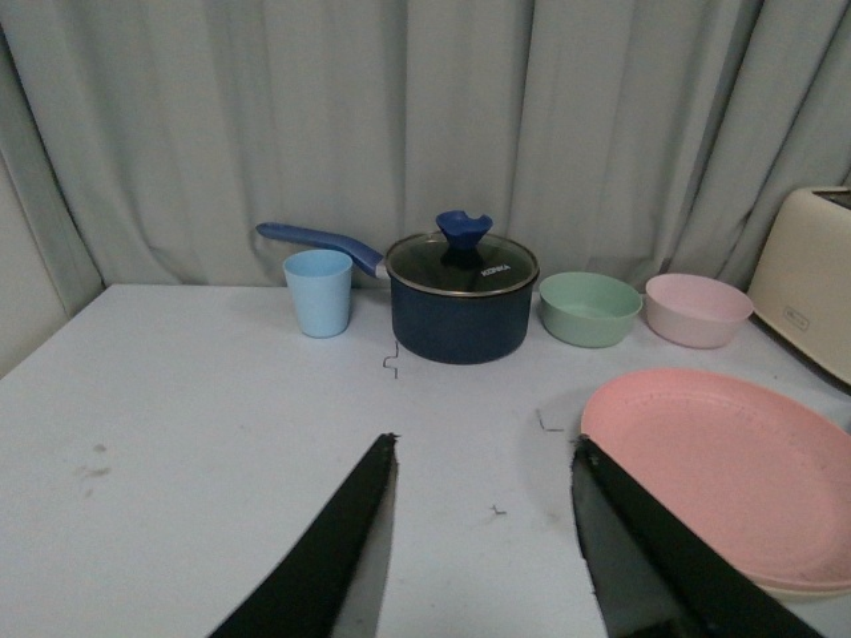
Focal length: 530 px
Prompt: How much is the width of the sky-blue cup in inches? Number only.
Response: 2.5

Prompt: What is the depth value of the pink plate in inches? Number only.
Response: 17.4

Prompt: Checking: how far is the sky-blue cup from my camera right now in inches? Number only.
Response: 23.0

